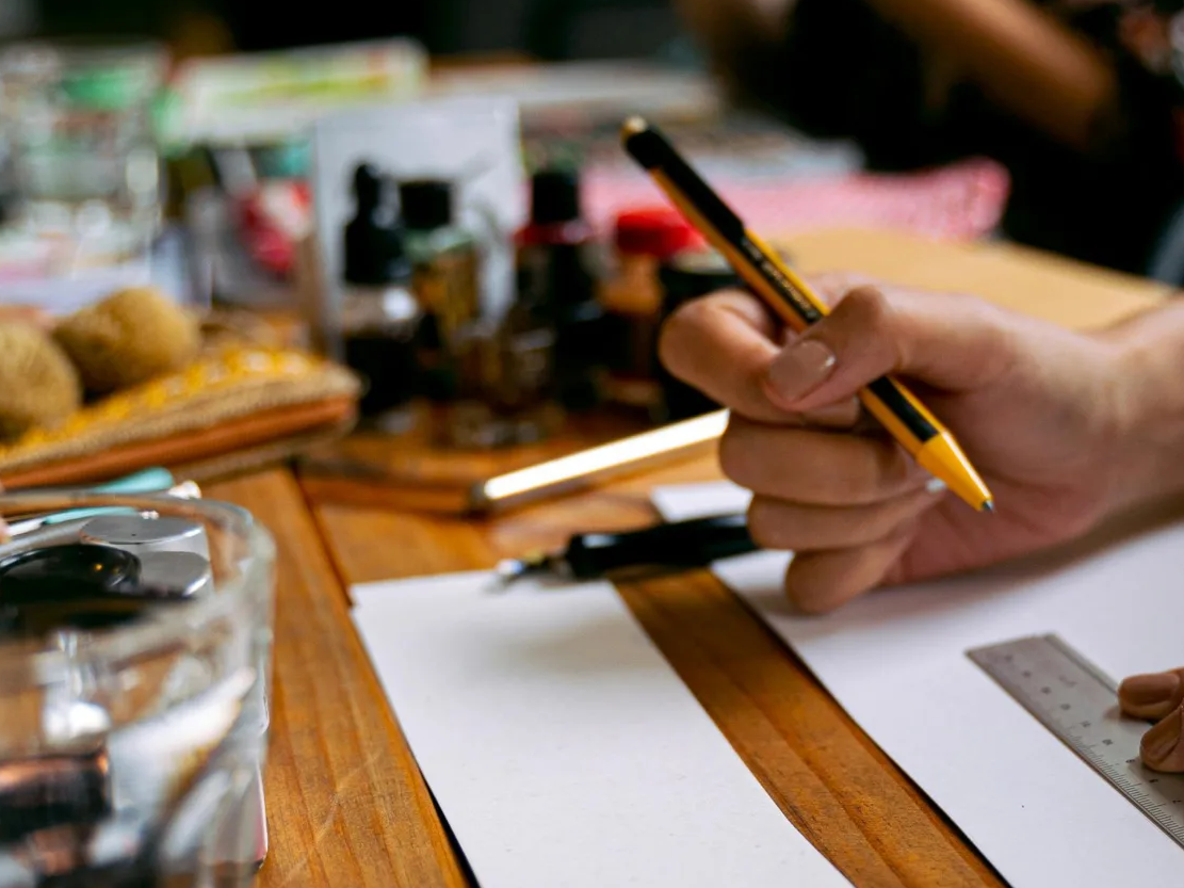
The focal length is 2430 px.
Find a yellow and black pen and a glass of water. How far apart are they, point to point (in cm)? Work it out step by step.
Yellow and black pen: pixel (798, 308), depth ≈ 57.3 cm
Glass of water: pixel (4, 810), depth ≈ 36.2 cm
Offset across the image ≈ 15.2 cm
Depth offset = 57.3 - 36.2 = 21.1 cm
Straight-line distance = sqrt(offset across the image^2 + depth offset^2) = sqrt(15.2^2 + 21.1^2) = 26.0 cm
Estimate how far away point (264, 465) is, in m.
0.679
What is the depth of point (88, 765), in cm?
36.3
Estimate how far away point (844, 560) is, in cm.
55.9
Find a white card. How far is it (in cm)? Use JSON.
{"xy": [1166, 627], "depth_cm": 54.7}
